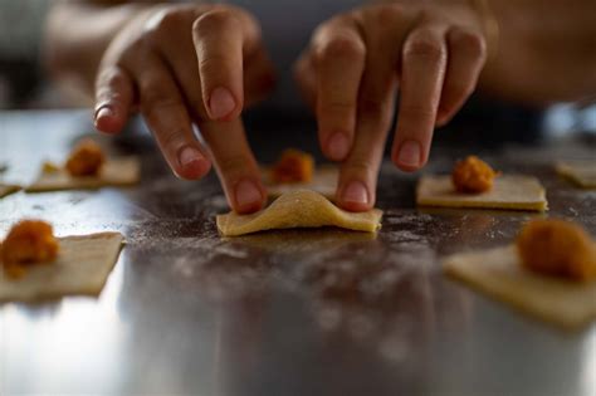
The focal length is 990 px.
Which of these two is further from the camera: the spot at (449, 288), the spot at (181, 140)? Looks like the spot at (181, 140).
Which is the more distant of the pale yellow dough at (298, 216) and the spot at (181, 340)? The pale yellow dough at (298, 216) is the farther one.
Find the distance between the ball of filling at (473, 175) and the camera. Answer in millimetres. Somewhere near 512 millimeters.
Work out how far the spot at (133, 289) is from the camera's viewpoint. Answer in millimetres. Roughly 411 millimeters.
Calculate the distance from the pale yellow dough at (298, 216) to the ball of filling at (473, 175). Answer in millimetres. About 106 millimeters.
